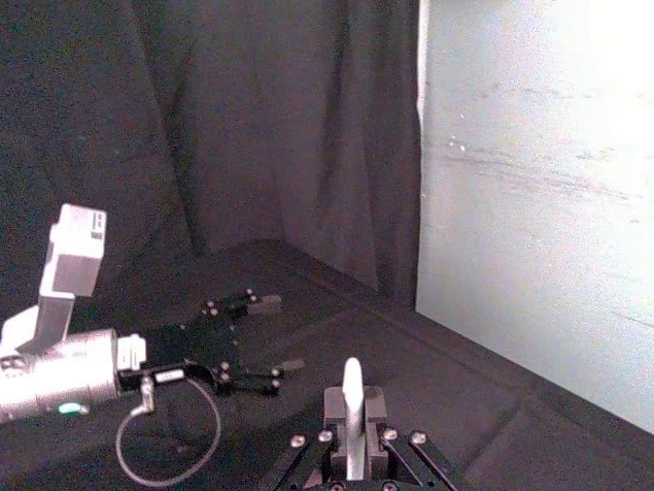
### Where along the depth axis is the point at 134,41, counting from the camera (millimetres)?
Somewhere near 628 millimetres.

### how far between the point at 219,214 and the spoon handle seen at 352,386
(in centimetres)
That's roughly 72.8 centimetres.

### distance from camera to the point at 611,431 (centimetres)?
That's 39.2 centimetres.

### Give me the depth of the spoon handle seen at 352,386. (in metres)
Around 0.151 metres.

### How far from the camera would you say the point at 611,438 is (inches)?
Estimated at 15.1 inches.

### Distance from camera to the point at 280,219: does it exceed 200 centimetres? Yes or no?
No.

